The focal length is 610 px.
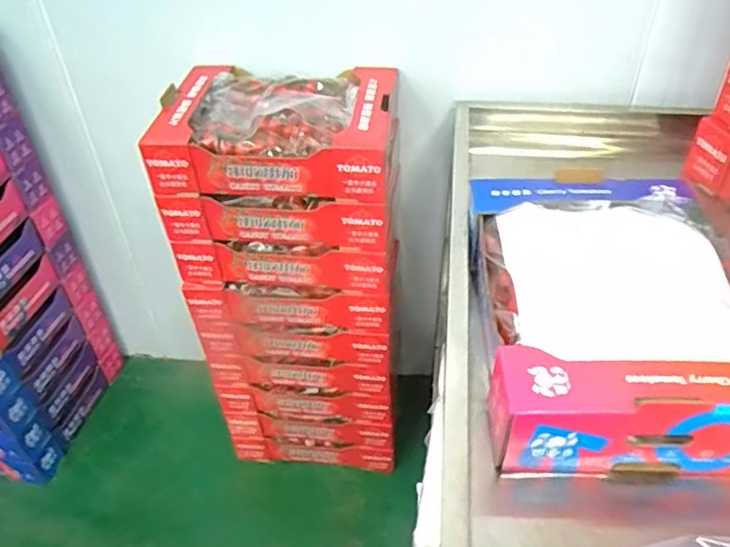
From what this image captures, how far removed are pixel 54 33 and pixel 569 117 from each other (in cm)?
103.0

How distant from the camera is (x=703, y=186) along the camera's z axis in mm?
1014

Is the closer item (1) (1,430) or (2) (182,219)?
(2) (182,219)

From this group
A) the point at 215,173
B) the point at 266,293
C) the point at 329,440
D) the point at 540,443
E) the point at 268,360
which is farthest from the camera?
the point at 329,440

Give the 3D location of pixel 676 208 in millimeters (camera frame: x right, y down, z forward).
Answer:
(396, -83, 778)

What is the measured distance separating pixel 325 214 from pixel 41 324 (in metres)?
0.860

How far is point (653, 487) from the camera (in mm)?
638

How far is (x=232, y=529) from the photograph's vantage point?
1503 mm

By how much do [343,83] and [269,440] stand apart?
0.893m

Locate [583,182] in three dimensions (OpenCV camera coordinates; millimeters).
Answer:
(302, -126, 844)

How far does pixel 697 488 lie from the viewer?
63.3 cm

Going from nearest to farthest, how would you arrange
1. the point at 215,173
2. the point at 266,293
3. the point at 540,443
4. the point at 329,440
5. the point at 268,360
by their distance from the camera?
the point at 540,443 → the point at 215,173 → the point at 266,293 → the point at 268,360 → the point at 329,440

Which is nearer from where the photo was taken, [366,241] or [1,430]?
[366,241]

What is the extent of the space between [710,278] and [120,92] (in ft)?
4.090

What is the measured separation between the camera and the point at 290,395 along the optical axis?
4.667 ft

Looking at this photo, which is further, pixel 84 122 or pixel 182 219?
pixel 84 122

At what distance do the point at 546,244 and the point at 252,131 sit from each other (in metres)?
0.525

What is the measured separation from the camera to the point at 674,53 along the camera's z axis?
1.112 m

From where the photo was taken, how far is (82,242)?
1.543 meters

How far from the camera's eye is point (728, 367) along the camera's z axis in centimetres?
60.3

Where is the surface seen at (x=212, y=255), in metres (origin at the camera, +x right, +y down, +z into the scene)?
(-0.285, -0.034, 1.138)

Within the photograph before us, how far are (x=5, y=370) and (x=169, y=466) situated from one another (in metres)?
0.476

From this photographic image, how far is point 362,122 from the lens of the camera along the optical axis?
101.1 centimetres
